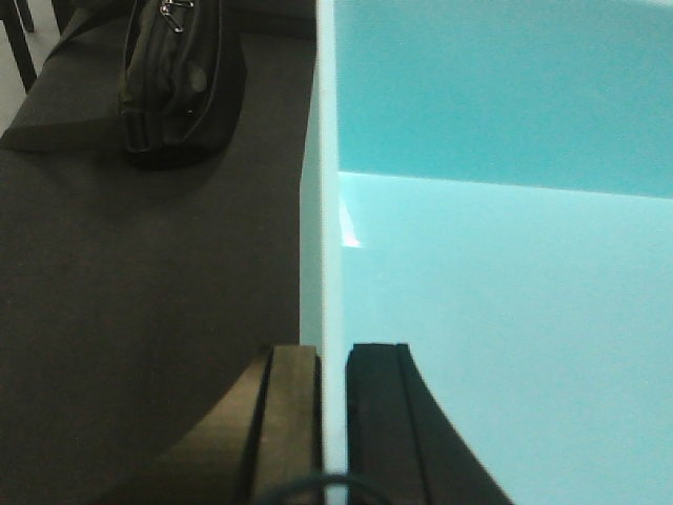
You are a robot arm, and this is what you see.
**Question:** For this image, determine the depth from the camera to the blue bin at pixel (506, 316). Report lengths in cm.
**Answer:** 22.7 centimetres, roughly.

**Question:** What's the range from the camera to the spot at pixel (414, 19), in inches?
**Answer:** The camera is 8.1 inches from the spot at pixel (414, 19).

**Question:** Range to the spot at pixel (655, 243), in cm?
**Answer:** The depth is 24.7 centimetres.

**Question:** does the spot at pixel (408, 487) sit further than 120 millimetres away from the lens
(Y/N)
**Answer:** N

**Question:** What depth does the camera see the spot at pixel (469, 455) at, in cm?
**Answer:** The depth is 7.5 centimetres.

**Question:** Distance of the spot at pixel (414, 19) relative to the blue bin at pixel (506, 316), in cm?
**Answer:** I'd say 13.0 centimetres.

